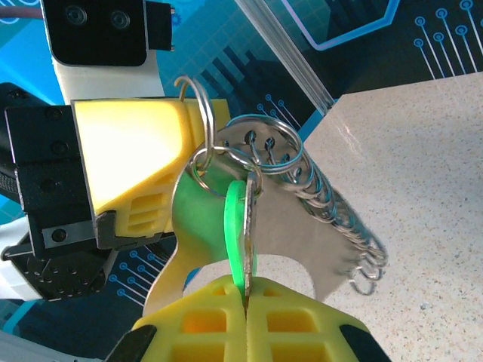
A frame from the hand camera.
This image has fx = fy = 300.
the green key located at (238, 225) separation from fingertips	3.0 cm
